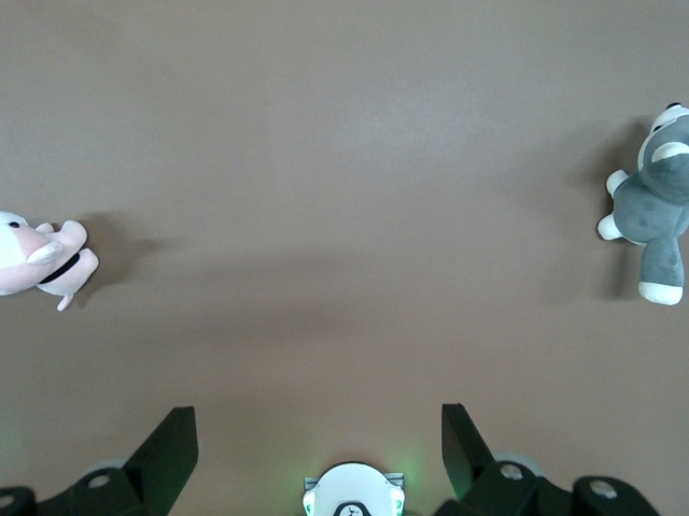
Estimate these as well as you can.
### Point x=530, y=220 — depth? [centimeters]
The depth is 68.2 centimeters.

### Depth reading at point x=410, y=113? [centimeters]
Around 65.3 centimeters.

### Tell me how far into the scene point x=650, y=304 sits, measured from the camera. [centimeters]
The camera is 70.6 centimeters from point x=650, y=304.

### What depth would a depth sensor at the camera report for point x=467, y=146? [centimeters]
Roughly 66.2 centimeters.

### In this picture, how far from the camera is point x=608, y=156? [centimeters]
I'd estimate 66.1 centimeters.

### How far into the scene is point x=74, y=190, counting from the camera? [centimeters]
I'd estimate 68.1 centimeters.

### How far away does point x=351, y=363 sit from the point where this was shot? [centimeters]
Its depth is about 73.4 centimeters.

